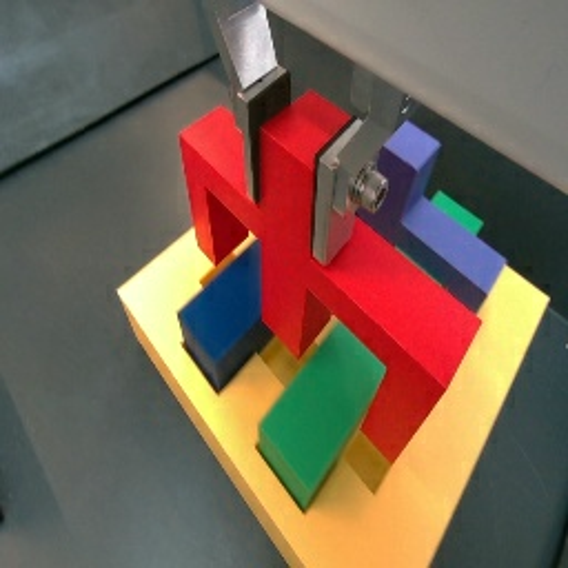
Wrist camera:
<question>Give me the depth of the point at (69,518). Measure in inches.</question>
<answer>9.1 in.</answer>
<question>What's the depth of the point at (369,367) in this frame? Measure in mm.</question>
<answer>199 mm.</answer>
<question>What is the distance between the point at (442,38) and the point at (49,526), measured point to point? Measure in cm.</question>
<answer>29.0 cm.</answer>
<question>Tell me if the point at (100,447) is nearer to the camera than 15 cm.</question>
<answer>No.</answer>
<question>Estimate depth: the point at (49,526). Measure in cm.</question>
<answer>22.7 cm.</answer>
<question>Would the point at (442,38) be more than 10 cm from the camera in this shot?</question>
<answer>No.</answer>
